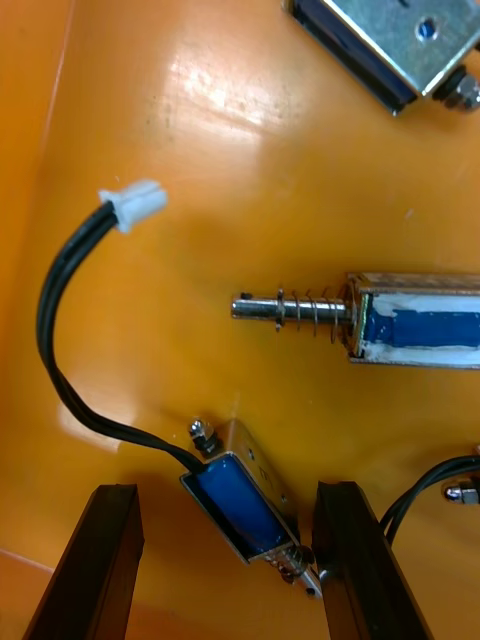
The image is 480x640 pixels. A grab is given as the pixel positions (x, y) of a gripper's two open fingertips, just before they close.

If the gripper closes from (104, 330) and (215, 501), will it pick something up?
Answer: No

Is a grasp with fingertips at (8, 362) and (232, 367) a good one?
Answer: Yes

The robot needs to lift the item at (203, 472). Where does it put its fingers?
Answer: [[99, 479], [237, 351]]

